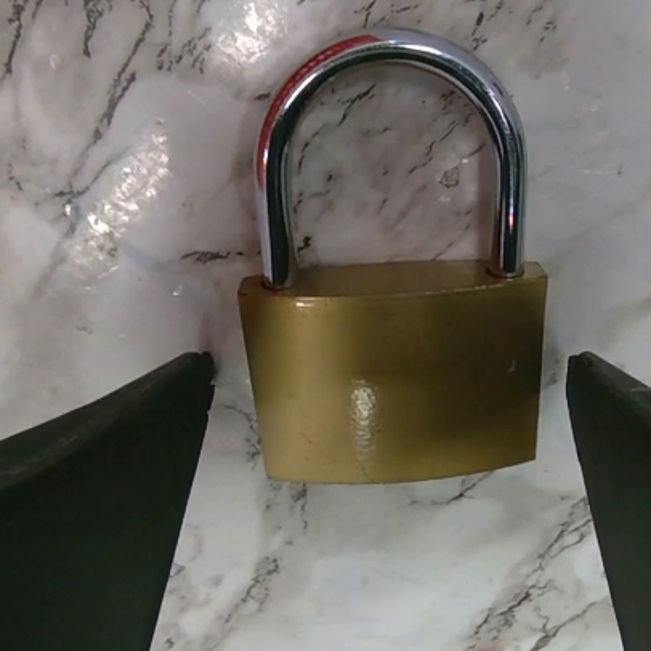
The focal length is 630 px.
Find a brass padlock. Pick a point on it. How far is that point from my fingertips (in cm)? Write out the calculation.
Where the fingertips would meet: at (387, 367), depth ≈ 14.9 cm
Brass padlock: at (398, 369), depth ≈ 13.6 cm
Ahead = object depth − fingertip depth = 13.6 − 14.9 = -1.3 cm
Right of the fingertips ≈ 0.3 cm
Down from the fingertips ≈ -0.1 cm
Straight-line distance = √(ahead² + right² + down²) = √((-1.3)² + 0.3² + (-0.1)²) = 1.3 cm
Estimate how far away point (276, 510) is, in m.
0.17
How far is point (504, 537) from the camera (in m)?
0.19
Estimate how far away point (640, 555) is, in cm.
10.4
